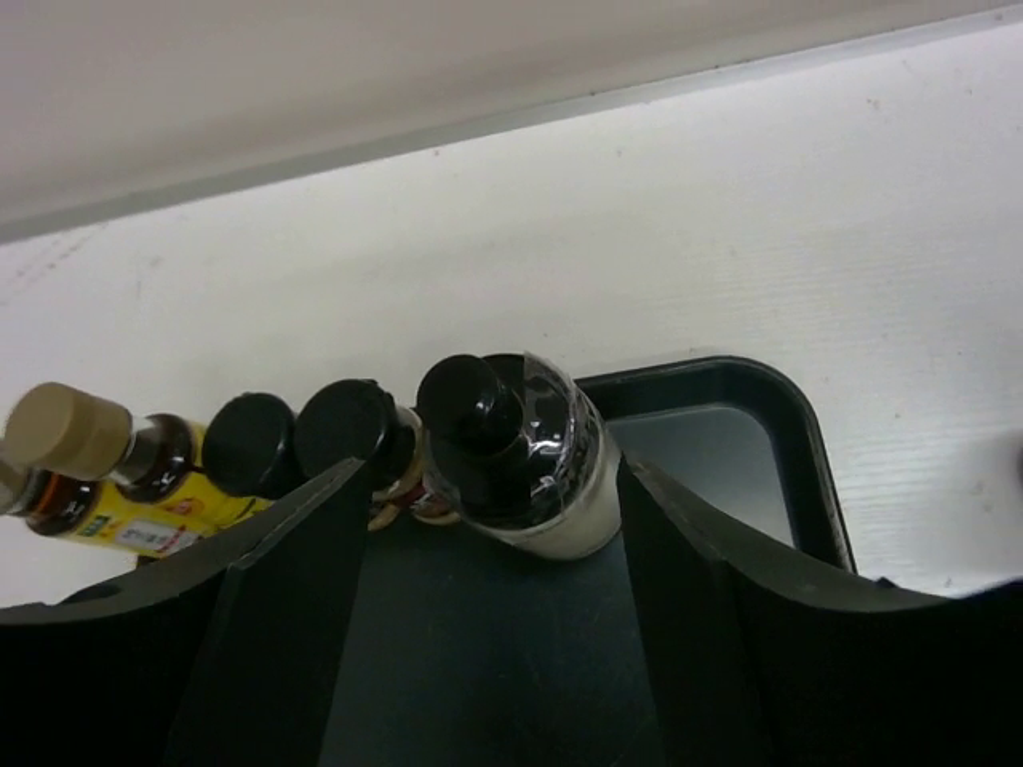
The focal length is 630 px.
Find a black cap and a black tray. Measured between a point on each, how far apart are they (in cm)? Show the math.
Black cap: pixel (246, 446), depth: about 23.6 cm
Black tray: pixel (491, 655), depth: about 28.8 cm
Difference in the image plane: about 13.6 cm
Depth difference = 28.8 - 23.6 = 5.2 cm
Straight-line distance = sqrt(difference in the image plane^2 + depth difference^2) = sqrt(13.6^2 + 5.2^2) = 14.6 cm
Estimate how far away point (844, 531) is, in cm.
24.6
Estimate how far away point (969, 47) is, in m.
0.329
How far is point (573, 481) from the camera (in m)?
0.203
